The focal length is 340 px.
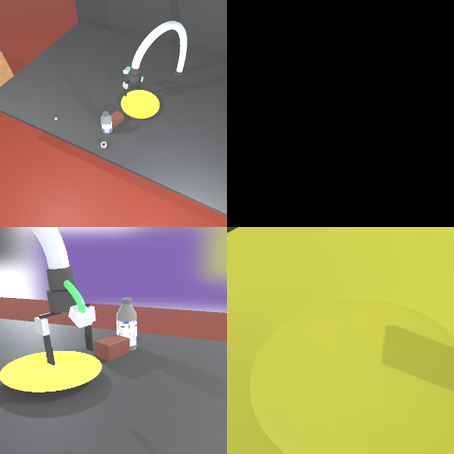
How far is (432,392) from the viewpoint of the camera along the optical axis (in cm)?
19.9

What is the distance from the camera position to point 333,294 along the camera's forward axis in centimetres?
17.3

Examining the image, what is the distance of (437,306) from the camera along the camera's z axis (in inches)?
6.65

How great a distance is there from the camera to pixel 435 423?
0.690ft

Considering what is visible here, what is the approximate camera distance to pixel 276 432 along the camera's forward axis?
0.227 metres

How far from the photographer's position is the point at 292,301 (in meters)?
0.176

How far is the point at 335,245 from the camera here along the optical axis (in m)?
0.151

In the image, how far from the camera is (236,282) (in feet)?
0.539

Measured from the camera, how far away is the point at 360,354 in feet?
0.627
